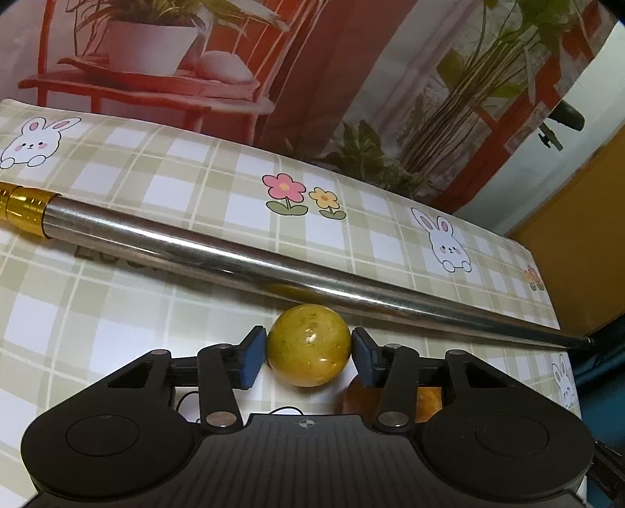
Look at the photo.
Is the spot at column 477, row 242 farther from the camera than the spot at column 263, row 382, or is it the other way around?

the spot at column 477, row 242

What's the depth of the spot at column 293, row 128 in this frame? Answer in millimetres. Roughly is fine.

approx. 422 mm

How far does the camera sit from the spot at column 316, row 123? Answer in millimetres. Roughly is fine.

approx. 419 mm

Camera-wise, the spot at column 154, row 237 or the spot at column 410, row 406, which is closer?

the spot at column 410, row 406

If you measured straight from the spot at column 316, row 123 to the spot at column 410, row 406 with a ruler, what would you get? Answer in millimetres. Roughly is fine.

approx. 436 mm

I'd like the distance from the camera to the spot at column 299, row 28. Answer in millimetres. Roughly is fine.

approx. 284 mm

